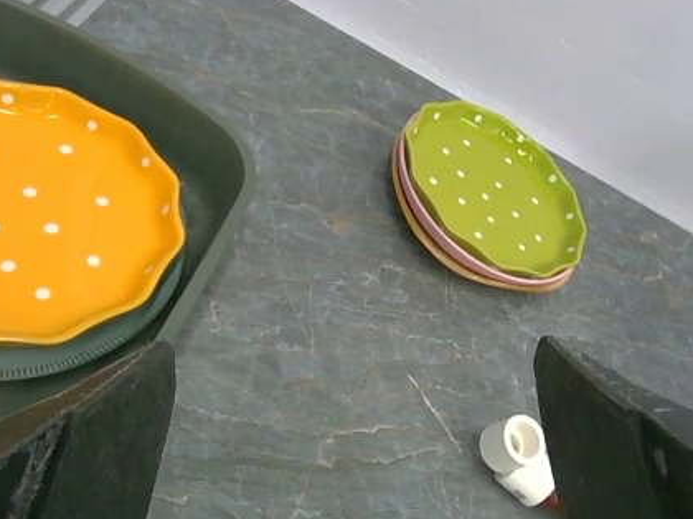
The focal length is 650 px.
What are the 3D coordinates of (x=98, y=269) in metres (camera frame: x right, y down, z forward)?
(-0.147, 0.006, 0.386)

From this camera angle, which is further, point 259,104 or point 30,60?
point 259,104

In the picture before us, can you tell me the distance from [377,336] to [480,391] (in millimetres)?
94

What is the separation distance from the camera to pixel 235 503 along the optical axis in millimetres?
374

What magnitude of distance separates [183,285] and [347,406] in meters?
0.14

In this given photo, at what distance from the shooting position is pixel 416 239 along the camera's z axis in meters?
0.56

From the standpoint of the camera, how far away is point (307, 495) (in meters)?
0.39

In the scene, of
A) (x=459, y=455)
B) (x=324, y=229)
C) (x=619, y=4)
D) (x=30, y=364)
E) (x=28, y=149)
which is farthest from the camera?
(x=619, y=4)

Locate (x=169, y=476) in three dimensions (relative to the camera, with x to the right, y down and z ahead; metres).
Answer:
(-0.101, 0.124, 0.367)

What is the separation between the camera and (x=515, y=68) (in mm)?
709

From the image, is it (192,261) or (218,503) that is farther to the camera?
(192,261)

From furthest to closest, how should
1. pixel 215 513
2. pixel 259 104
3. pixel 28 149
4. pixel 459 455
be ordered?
pixel 259 104 → pixel 459 455 → pixel 28 149 → pixel 215 513

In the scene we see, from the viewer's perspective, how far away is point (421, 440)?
17.71 inches

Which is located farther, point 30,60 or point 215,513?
point 30,60

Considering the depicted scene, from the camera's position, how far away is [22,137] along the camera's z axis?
0.42m

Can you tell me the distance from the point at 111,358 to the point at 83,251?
0.220 ft

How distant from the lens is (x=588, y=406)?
113 mm

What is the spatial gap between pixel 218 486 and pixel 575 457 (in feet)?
0.98

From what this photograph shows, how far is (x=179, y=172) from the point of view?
464 millimetres

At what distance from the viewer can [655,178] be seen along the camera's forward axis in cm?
76.7

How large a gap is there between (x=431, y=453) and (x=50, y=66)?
373 millimetres

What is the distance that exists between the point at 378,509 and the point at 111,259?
228 millimetres

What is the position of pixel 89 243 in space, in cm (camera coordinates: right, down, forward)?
(-15.5, -1.0, 39.5)
